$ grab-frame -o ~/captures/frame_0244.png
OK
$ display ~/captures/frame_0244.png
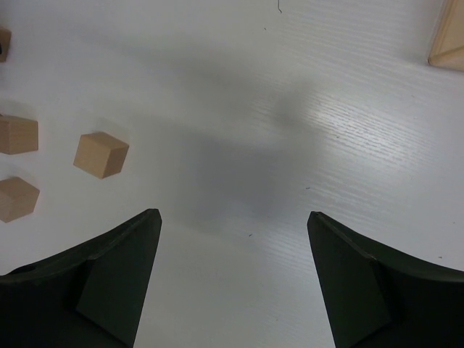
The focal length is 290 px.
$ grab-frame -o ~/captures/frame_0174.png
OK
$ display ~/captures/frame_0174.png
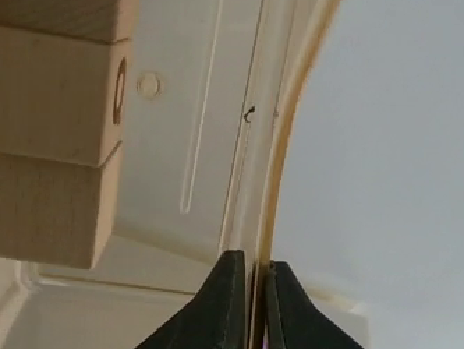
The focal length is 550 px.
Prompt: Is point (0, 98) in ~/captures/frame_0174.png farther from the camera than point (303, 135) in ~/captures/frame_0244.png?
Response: no

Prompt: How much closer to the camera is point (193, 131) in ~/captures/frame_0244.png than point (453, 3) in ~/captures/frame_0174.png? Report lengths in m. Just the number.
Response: 0.287

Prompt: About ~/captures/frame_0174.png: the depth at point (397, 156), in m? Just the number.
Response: 0.691

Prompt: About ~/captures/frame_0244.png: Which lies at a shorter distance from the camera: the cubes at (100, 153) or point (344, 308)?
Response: point (344, 308)

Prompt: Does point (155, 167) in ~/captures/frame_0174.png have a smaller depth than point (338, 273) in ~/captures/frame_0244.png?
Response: no

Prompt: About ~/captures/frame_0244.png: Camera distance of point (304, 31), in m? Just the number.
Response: 0.217

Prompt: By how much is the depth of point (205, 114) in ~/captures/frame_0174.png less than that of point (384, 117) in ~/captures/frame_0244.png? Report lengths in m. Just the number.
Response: 0.029

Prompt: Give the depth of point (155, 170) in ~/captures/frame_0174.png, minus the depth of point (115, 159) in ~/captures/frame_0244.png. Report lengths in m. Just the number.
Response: -0.054

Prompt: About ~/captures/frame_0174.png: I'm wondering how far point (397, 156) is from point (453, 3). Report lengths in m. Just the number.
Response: 0.214

